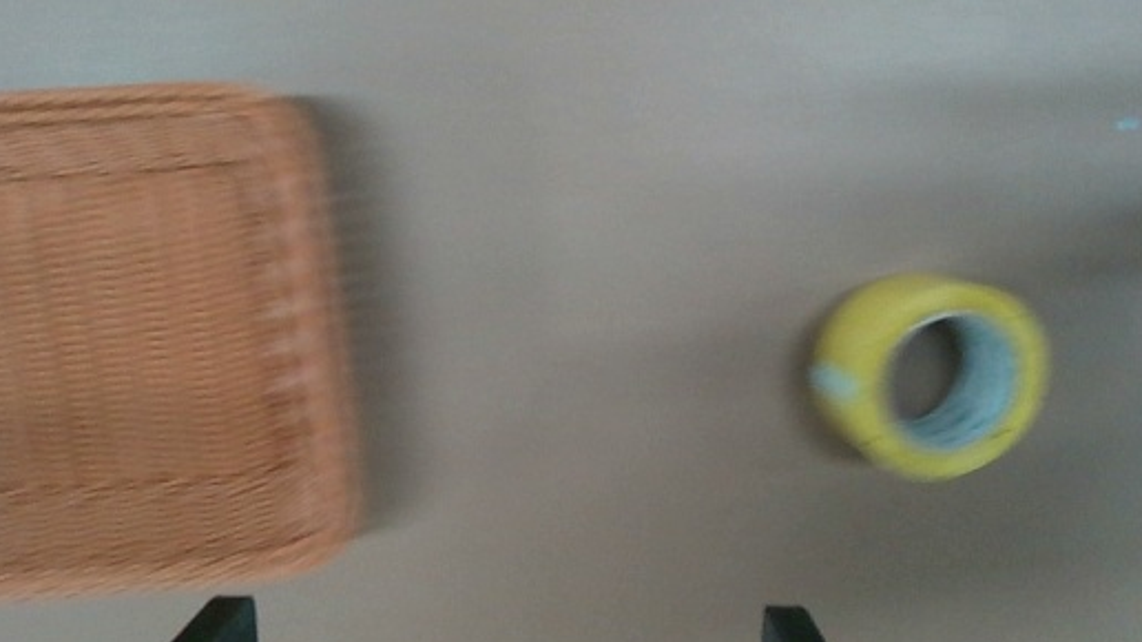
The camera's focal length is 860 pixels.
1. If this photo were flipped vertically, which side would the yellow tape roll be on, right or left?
Right.
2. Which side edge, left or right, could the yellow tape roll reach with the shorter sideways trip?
Right.
